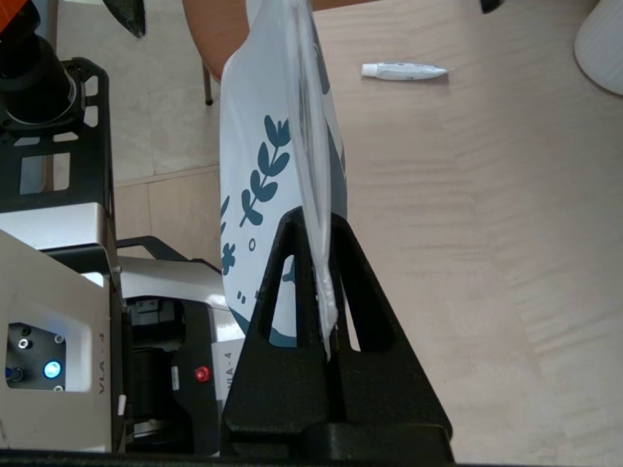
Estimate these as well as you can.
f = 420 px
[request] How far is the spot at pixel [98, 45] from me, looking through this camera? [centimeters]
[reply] 140.3 centimeters
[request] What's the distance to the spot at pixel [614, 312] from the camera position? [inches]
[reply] 11.4 inches
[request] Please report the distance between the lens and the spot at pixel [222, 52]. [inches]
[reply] 29.7 inches
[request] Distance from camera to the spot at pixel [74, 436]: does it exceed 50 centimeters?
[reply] no
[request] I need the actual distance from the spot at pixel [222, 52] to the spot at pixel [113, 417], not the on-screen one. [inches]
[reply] 24.6 inches
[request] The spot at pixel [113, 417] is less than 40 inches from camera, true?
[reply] yes
